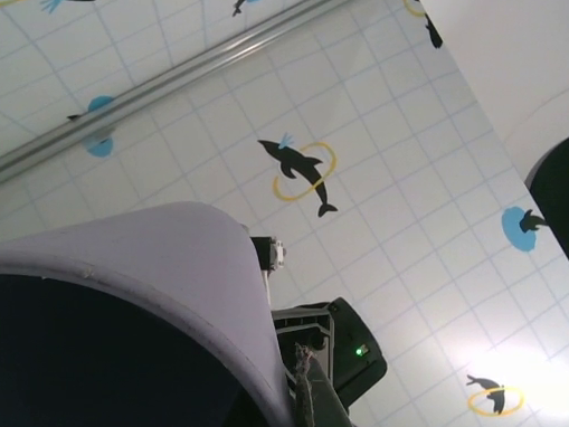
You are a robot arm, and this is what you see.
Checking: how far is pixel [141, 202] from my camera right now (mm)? around 768mm
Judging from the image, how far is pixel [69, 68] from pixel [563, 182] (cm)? around 158.0cm
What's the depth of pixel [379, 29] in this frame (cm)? around 86.4cm
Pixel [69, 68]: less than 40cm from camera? no
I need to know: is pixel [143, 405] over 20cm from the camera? no
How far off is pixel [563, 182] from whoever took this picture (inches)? around 60.4in
